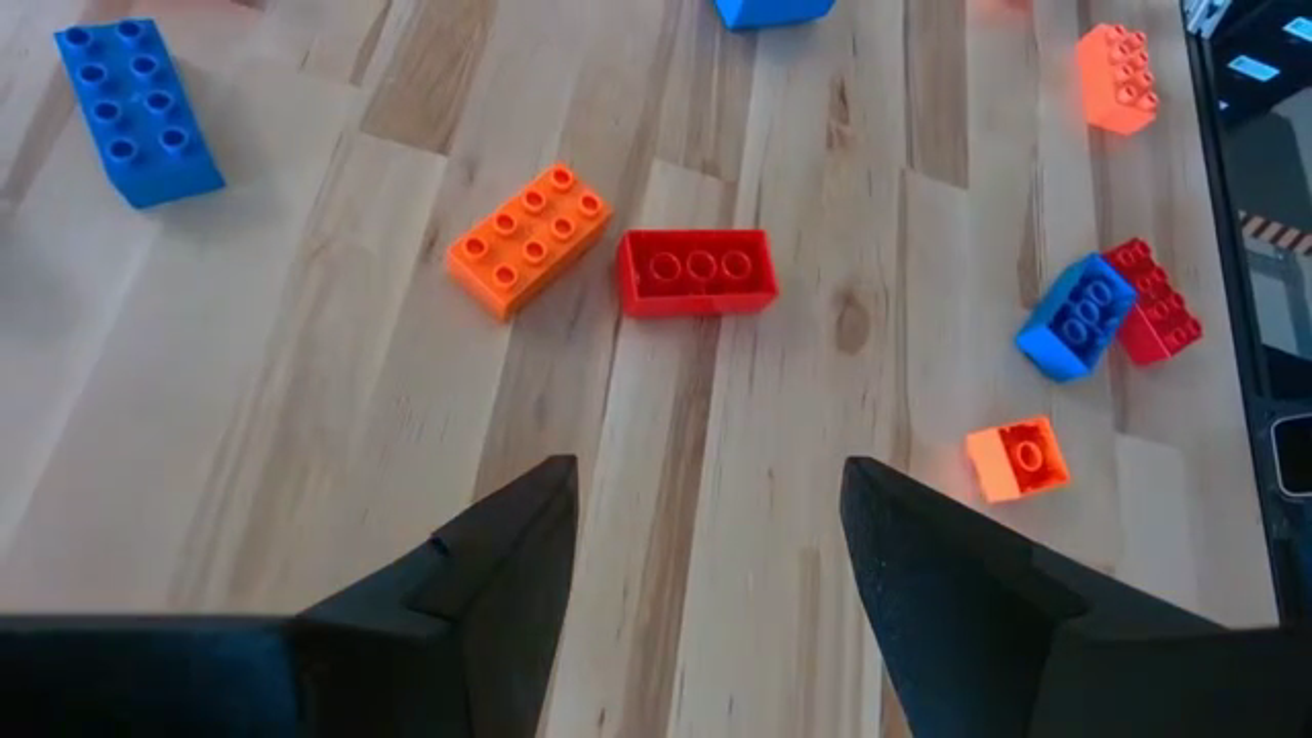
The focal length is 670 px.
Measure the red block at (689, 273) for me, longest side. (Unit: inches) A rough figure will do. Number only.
3
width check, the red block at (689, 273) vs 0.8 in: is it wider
Yes.
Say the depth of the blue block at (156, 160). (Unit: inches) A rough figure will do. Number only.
9
